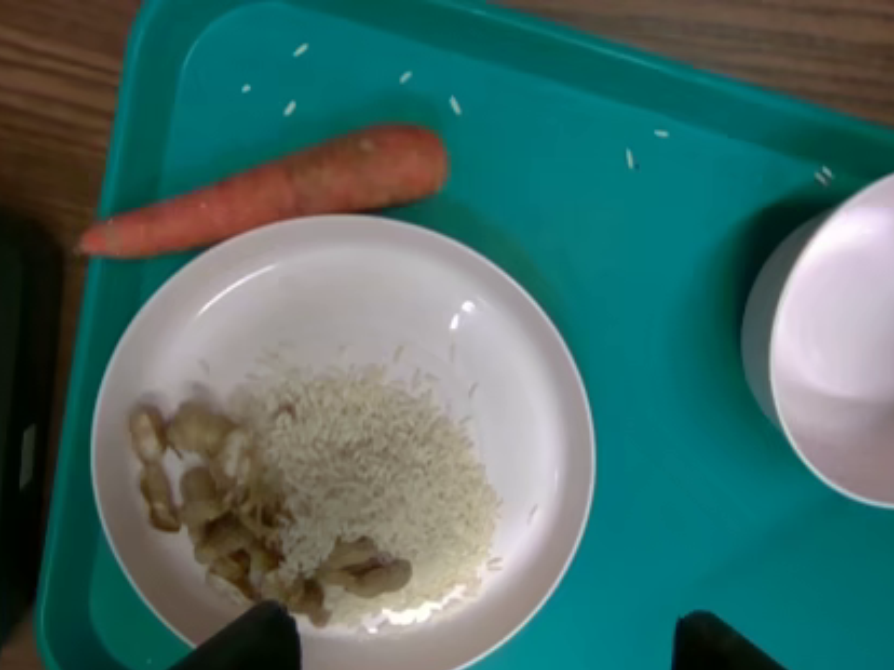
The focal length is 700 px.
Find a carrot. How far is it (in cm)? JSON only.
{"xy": [378, 169], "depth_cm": 23.7}
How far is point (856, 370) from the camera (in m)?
0.29
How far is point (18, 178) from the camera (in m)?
0.25
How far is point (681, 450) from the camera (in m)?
0.29
